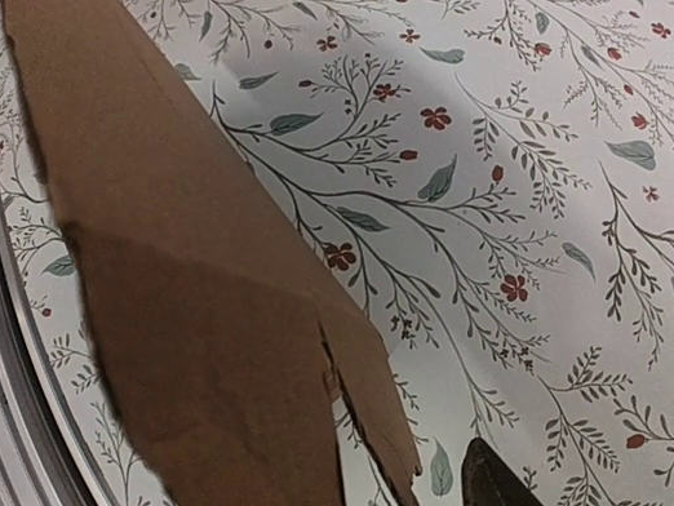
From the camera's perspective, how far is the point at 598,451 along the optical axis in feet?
0.560

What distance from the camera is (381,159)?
0.235 meters

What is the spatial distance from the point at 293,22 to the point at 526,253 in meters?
0.219

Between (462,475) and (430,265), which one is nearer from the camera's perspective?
(462,475)

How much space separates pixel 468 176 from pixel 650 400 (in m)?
0.153

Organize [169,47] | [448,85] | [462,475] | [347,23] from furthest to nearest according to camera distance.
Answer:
[169,47]
[347,23]
[448,85]
[462,475]

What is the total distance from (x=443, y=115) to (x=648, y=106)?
5.40 inches

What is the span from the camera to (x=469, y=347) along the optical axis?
7.80 inches

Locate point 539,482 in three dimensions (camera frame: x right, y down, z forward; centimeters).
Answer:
(9.3, 10.8, 17.2)

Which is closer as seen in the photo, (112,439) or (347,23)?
(112,439)

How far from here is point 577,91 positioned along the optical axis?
0.750ft

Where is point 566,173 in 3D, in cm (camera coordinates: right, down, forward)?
(12.4, -4.3, 21.5)

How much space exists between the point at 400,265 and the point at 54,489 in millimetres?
250

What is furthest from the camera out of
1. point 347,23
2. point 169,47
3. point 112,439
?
point 169,47

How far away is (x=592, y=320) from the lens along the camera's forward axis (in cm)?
19.0

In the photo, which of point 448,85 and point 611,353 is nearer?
point 611,353

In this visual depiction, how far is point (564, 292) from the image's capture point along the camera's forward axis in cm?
19.7

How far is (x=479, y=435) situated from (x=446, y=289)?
0.072 metres

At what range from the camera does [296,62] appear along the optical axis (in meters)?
0.267

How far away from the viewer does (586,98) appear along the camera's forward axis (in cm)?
22.6

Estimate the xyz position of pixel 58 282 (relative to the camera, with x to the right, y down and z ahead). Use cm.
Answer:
(-18.2, 2.0, 24.9)

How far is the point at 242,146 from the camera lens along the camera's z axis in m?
0.253

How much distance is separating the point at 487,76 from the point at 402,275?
13.4cm
